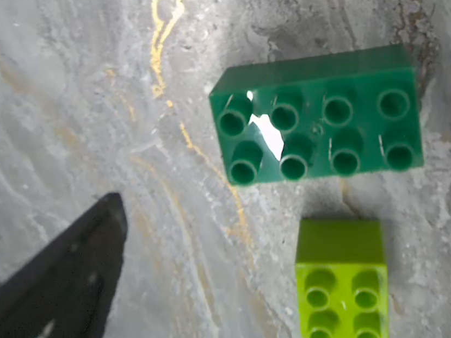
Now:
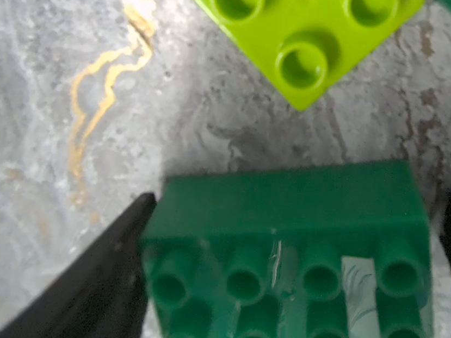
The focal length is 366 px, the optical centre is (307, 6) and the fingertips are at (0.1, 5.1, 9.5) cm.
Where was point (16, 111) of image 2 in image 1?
[113, 23]
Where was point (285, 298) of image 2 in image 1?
[313, 134]
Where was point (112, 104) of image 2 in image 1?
[182, 13]
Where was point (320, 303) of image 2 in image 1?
[338, 129]
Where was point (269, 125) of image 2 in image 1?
[296, 23]
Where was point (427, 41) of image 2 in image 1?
out of view
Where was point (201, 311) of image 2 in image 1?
[253, 146]
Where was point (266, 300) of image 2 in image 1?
[300, 135]
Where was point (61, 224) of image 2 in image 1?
[145, 110]
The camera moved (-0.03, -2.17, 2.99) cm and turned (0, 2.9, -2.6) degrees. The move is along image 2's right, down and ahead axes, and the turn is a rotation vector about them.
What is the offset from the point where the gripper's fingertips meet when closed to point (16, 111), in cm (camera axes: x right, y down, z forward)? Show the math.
Same point in image 1: (113, 23)
Lens distortion: small
Corrected for the turn = (113, 23) rotated by (0, -2.9, 2.6) degrees = (88, 14)
Shift in y = 14 - 111 = -97 px
Pixels from centre = 14 - 6 = 8 px
Depth = (focal length * move down - pixels from centre * move ahead) / shift = (366 * (-2.17) - 8 * 2.99) / (-97) = (-794.22 - 23.92) / (-97) = -818.14 / (-97) = 8.4 cm
Right of the camera = (x - centre x) * depth / focal length = (16 - 307) * 8.4 / 366 = -6.7 cm
Down from the camera = (y - centre y) * depth / focal length = (111 - 6) * 8.4 / 366 = 2.4 cm
Offset = (right, down, depth) - fingertips = (-6.7, 2.4, 8.4) - (0.1, 5.1, 9.5) = (-6.8, -2.7, -1.1) cm
Would closing now pinch that exact spot? no
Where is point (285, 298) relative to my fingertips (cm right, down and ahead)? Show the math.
Same point in image 1: (313, 134)
Lens distortion: small
Corrected for the turn = (313, 134) rotated by (0, -2.9, 2.6) degrees = (289, 134)
Shift in y = 134 - 298 = -164 px
Pixels from centre = 134 - 6 = 128 px
Depth = (focal length * move down - pixels from centre * move ahead) / shift = (366 * (-2.17) - 128 * 2.99) / (-164) = (-794.22 - 382.72) / (-164) = -1176.94 / (-164) = 7.2 cm
Right of the camera ≈ -0.4 cm
Down from the camera ≈ 5.4 cm
Offset = (right, down, depth) - fingertips = (-0.4, 5.4, 7.2) - (0.1, 5.1, 9.5) = (-0.5, 0.3, -2.3) cm
Would closing now pinch that exact spot? yes
